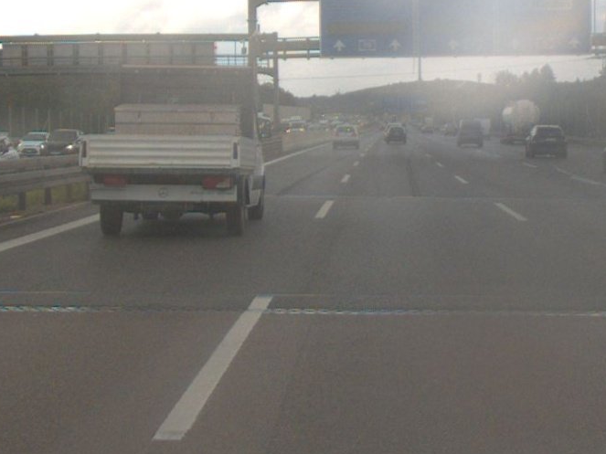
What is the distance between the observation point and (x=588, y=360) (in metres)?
9.40

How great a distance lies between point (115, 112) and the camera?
1989 centimetres

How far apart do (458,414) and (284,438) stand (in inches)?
41.9

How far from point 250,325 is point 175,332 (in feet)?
1.86

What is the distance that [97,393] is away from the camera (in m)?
8.30

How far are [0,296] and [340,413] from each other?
5882 mm

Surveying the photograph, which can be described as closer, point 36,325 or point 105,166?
point 36,325

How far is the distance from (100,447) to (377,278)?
7912mm

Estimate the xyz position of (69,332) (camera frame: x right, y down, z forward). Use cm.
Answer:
(-167, 72, 1091)

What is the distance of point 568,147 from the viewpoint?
73.1 m

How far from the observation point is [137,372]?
9.23m

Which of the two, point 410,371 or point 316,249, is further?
point 316,249

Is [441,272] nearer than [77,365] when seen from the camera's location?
No

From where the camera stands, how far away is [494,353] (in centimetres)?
982

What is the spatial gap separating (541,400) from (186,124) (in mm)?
12316

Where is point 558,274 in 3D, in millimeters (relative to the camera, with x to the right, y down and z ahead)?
(2604, 464, 14964)

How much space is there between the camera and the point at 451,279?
1436 centimetres

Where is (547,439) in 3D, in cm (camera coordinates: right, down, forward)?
(117, 97, 703)

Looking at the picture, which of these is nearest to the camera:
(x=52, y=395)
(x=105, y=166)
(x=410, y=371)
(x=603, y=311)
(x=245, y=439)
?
(x=245, y=439)

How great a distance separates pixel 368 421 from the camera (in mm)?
7551

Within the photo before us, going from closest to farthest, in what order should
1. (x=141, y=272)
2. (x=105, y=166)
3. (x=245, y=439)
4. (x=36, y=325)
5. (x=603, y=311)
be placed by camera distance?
(x=245, y=439)
(x=36, y=325)
(x=603, y=311)
(x=141, y=272)
(x=105, y=166)

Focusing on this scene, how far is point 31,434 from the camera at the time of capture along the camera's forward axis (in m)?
7.35

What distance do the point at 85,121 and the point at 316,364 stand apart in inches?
369
